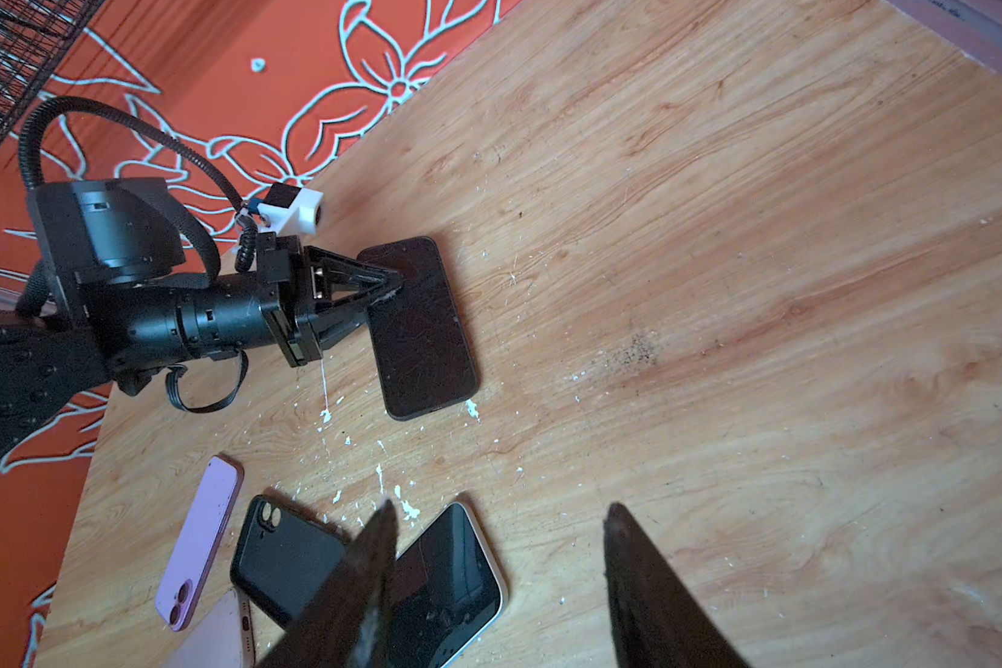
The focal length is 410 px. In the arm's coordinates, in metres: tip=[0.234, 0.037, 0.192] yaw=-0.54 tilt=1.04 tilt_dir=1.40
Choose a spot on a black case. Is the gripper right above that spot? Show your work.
Black case: at (283, 561)
Going straight down, the gripper lands at: (666, 516)
Offset right in the image ≈ -0.334 m
Offset up in the image ≈ -0.031 m
Image right, in the arm's axes = (cos(yaw), sin(yaw)) = (cos(-0.54), sin(-0.54)) = (0.858, -0.514)
Image up, in the arm's axes = (-sin(yaw), cos(yaw)) = (0.514, 0.858)
Move = offset right × image right + offset up × image up = -0.334 × (0.858, -0.514) + (-0.031) × (0.514, 0.858) = (-0.303, 0.145) m
Target = tip + move = (0.234, 0.037) + (-0.303, 0.145) = (-0.069, 0.182) m
Distance to move = √((-0.303)² + 0.145²) = 0.336 m
Lined up (within 0.02 m)? 0.336 ≥ 0.02, so no
